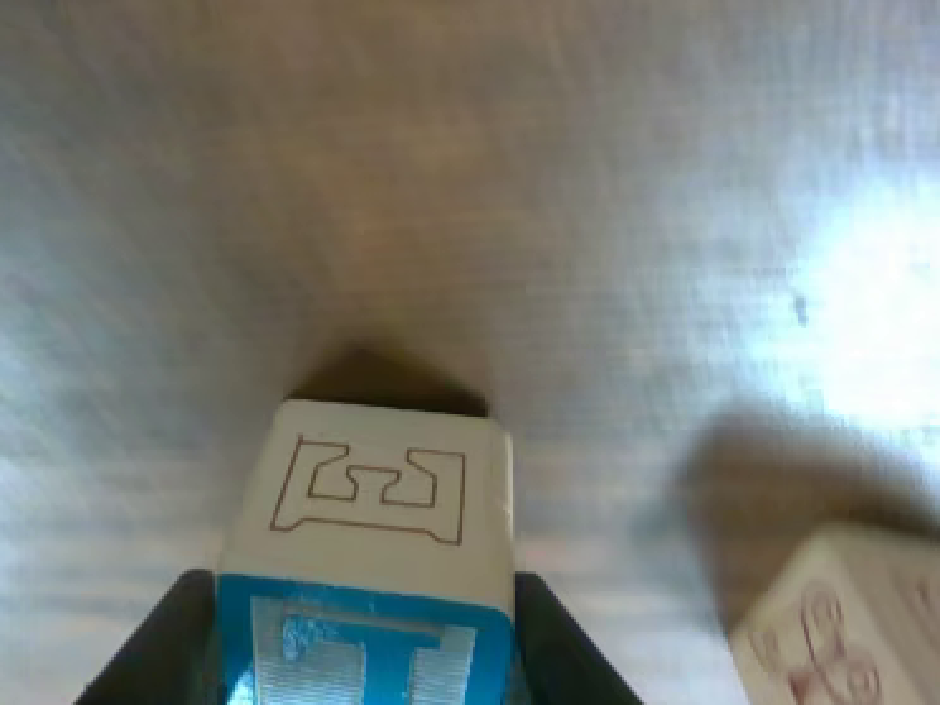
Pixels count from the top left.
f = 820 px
Q: how should the end effector move to reach the pale block at (367, 572), relative to itself
Tell me briefly.
A: Head 0.1 centimeters right, 1.5 centimeters up and 0.9 centimeters back.
